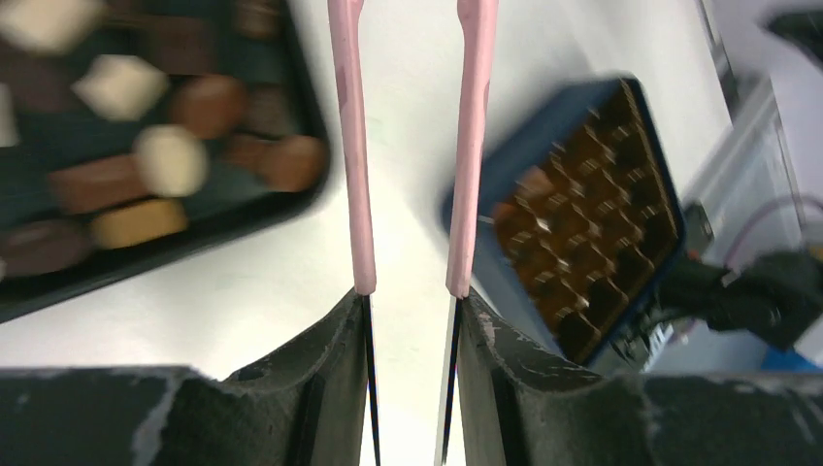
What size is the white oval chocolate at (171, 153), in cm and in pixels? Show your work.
True span ≈ 3.6 cm
Edges: (171, 125), (171, 196)
Span in the image = 196 − 125 = 71 px
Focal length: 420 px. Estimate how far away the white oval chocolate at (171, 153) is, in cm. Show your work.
Distance from the camera = focal length × true span ÷ span in the image = 420 × 3.6 ÷ 71 = 21.3 cm
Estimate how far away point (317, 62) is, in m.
0.257
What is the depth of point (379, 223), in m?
0.296
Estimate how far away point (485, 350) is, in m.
0.085
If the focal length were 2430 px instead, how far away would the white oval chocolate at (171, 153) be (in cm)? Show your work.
Distance from the camera = focal length × true span ÷ span in the image = 2430 × 3.6 ÷ 71 = 123.2 cm
